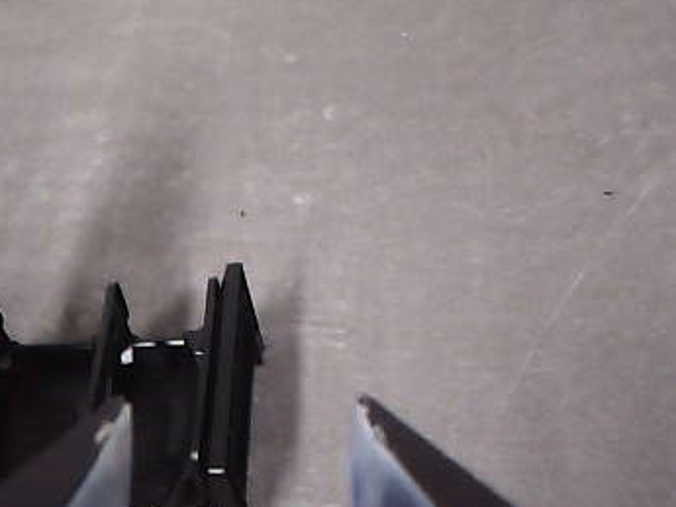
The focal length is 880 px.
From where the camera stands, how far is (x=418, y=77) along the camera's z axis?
2.116ft

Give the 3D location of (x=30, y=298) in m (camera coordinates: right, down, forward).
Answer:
(-0.194, 0.029, 0.541)

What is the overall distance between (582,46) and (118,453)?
0.601m

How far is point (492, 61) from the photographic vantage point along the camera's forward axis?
649 millimetres

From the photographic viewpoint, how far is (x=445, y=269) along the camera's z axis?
0.533 m

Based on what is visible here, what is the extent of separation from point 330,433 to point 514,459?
9.3 cm

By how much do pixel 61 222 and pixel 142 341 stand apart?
13.9 cm

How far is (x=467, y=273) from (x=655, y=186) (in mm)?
130

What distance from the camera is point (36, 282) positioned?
0.549 m

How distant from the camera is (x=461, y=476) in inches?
4.14

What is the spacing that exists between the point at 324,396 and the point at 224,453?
0.366ft

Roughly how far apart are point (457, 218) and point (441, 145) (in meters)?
0.065

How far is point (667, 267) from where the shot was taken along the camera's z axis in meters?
0.522

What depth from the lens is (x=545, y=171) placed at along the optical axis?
576 millimetres

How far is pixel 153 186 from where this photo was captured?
0.596 metres

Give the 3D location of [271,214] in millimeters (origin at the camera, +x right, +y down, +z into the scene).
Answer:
(-43, -26, 572)

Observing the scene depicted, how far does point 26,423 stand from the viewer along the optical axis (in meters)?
0.464

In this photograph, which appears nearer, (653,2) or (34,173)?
(34,173)

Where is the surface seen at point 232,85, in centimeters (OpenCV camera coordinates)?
(-7.9, -12.7, 65.8)

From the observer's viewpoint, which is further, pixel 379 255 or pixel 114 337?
pixel 379 255

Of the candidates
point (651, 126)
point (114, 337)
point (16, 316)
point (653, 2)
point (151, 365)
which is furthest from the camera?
point (653, 2)

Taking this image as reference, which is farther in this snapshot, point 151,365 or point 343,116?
point 343,116

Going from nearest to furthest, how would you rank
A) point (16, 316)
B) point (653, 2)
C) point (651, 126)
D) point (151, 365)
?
point (151, 365) → point (16, 316) → point (651, 126) → point (653, 2)
